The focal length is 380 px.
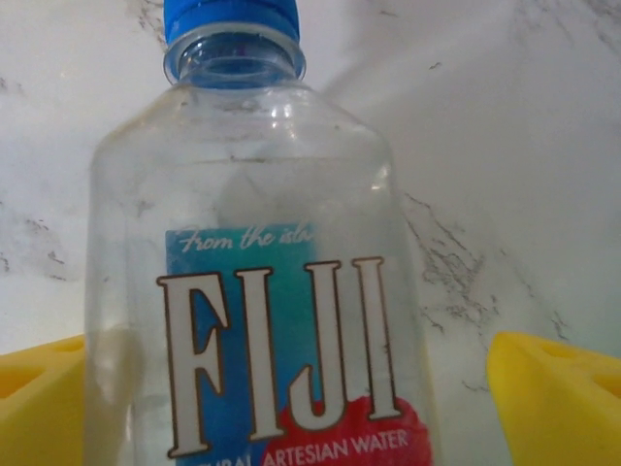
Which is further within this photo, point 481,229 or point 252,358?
point 481,229

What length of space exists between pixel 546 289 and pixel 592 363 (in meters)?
0.051

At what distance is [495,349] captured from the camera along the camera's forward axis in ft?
0.305

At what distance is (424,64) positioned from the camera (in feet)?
0.427

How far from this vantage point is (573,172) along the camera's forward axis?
131 millimetres

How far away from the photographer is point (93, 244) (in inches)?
3.90

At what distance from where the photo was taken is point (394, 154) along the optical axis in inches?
4.79

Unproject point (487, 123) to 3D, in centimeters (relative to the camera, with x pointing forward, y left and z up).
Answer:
(12.9, -6.1, 3.7)

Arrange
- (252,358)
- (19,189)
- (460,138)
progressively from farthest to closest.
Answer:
1. (460,138)
2. (19,189)
3. (252,358)

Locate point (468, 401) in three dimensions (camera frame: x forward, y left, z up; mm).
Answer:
(110, -47, -50)

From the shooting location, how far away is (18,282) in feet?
0.323

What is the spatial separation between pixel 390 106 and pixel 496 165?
41 mm

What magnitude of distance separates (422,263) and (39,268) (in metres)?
0.108

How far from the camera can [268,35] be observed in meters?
0.076

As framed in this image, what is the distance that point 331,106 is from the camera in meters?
0.121

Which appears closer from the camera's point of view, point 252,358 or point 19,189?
point 252,358

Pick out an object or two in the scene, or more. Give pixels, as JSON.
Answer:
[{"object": "clear Fiji bottle", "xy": [263, 292]}]

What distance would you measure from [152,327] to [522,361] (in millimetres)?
75
